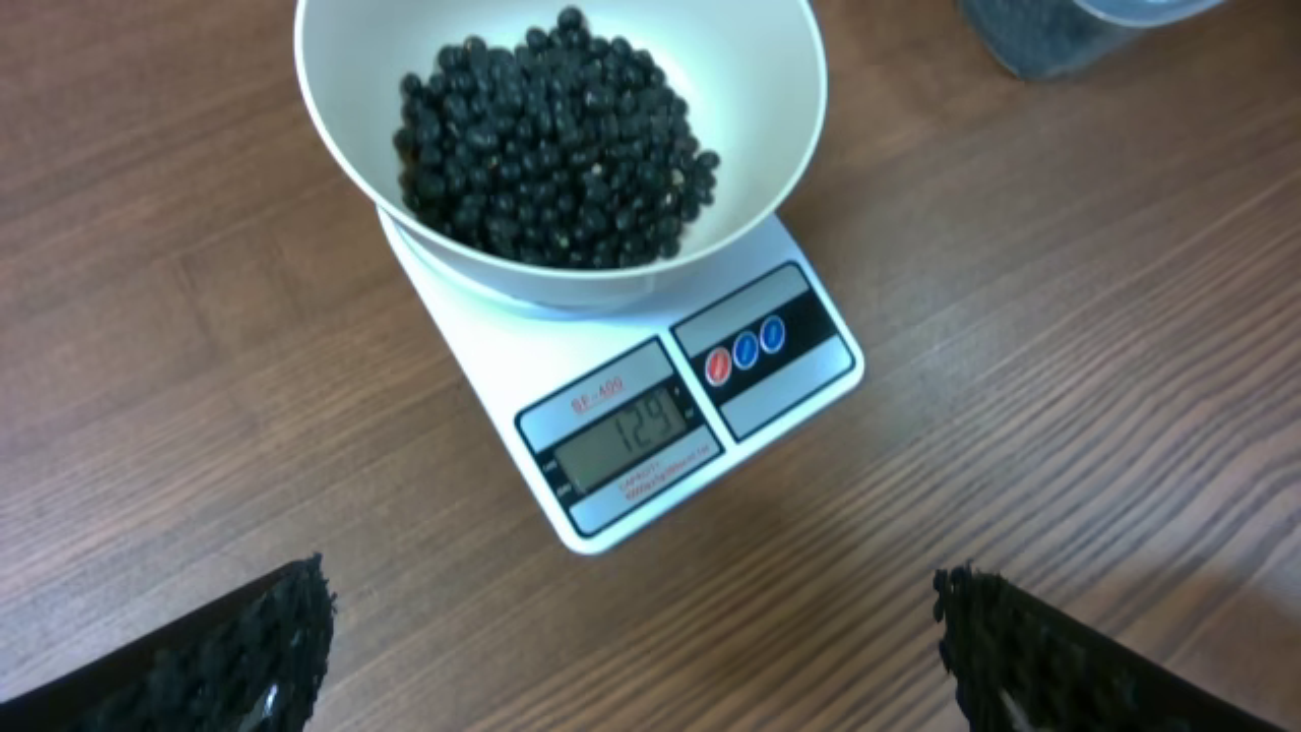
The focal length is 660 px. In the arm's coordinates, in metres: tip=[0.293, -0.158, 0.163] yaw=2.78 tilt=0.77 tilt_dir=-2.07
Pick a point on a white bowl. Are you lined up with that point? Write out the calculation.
White bowl: at (785, 135)
Going straight down, the gripper lands at: (591, 583)
Error right in the image: about 0.058 m
Error up in the image: about 0.151 m
Image right, in the arm's axes = (cos(yaw), sin(yaw)) = (cos(2.78), sin(2.78)) = (-0.935, 0.354)
Image up, in the arm's axes = (-sin(yaw), cos(yaw)) = (-0.354, -0.935)
Move = error right * image right + error up * image up = 0.058 * (-0.935, 0.354) + 0.151 * (-0.354, -0.935) = (-0.108, -0.121) m
Goal = tip + move = (0.293, -0.158) + (-0.108, -0.121) = (0.185, -0.279) m
Distance to move = sqrt((-0.108)^2 + (-0.121)^2) = 0.162 m
Lined up (within 0.02 m)? 0.162 >= 0.02, so no
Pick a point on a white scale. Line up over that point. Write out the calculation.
White scale: at (635, 432)
Going straight down, the gripper lands at: (591, 583)
Error right in the image: about 0.015 m
Error up in the image: about 0.058 m
Image right, in the arm's axes = (cos(yaw), sin(yaw)) = (cos(2.78), sin(2.78)) = (-0.935, 0.354)
Image up, in the arm's axes = (-sin(yaw), cos(yaw)) = (-0.354, -0.935)
Move = error right * image right + error up * image up = 0.015 * (-0.935, 0.354) + 0.058 * (-0.354, -0.935) = (-0.035, -0.049) m
Goal = tip + move = (0.293, -0.158) + (-0.035, -0.049) = (0.258, -0.207) m
Distance to move = sqrt((-0.035)^2 + (-0.049)^2) = 0.060 m
Lined up already (within 0.02 m)? 0.060 >= 0.02, so no
